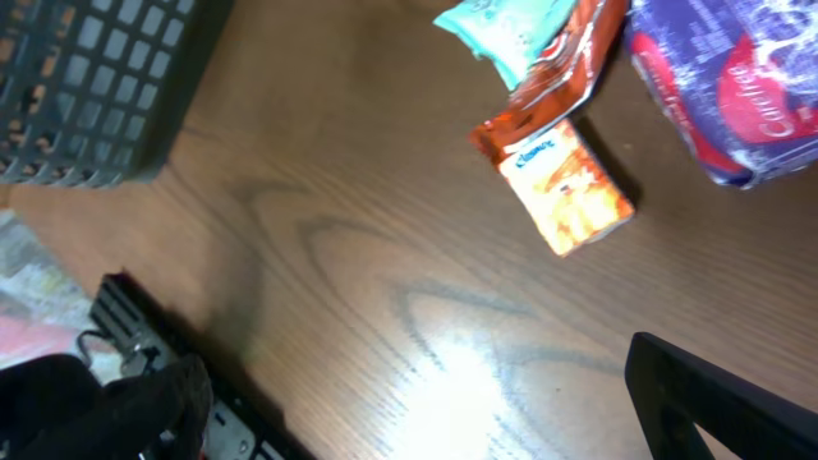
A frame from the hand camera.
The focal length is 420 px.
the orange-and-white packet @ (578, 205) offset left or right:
Right by 4.1 in
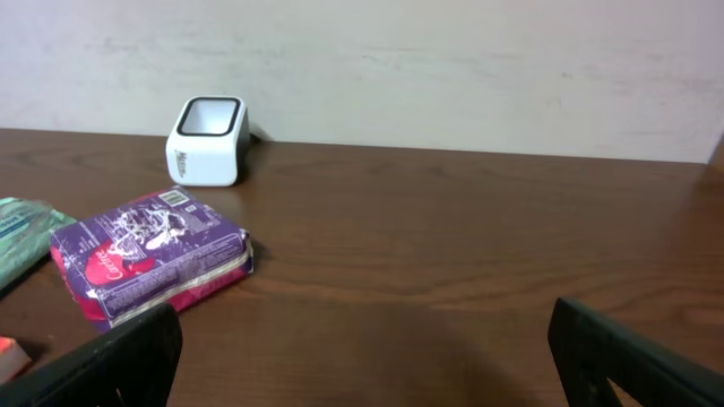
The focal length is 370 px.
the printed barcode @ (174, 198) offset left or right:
Left by 7.0 in
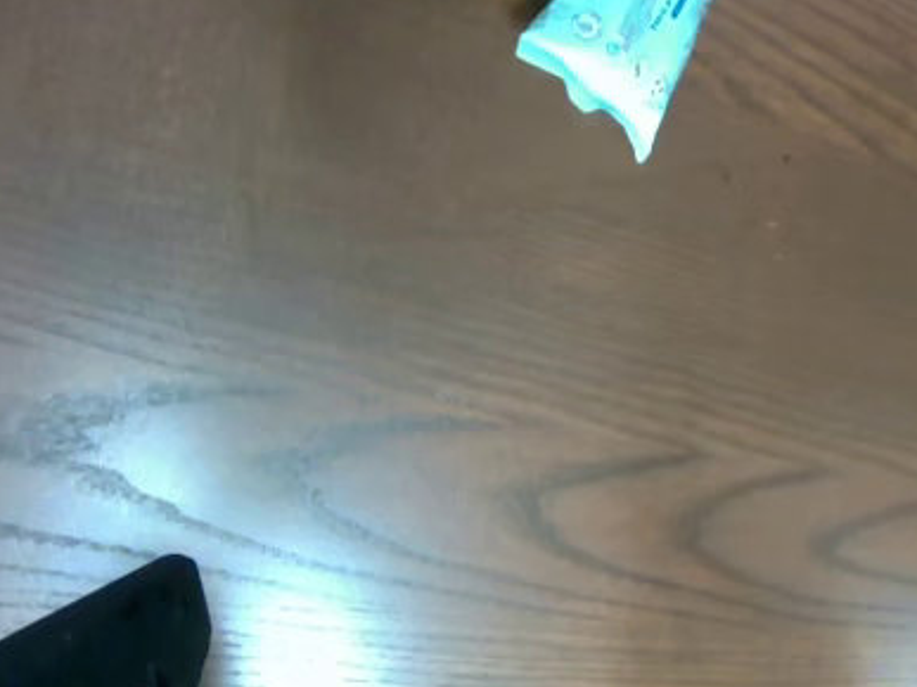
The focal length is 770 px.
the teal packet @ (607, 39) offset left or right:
Right by 0.7 in
